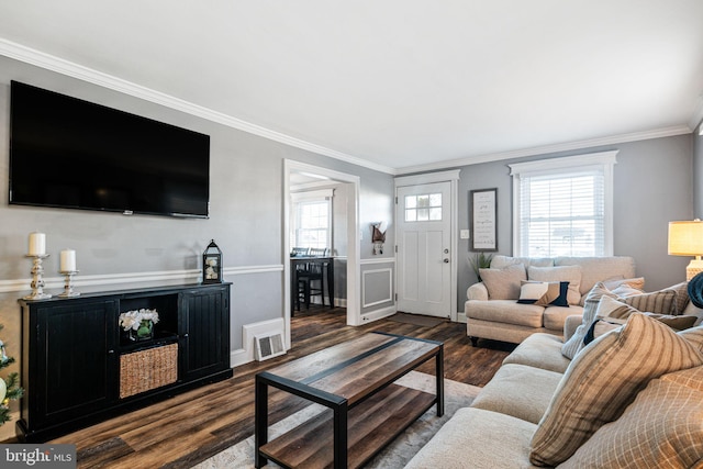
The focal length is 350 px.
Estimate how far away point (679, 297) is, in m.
1.84
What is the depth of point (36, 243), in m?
2.17
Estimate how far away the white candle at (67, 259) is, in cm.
228.7
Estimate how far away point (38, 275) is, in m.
2.20
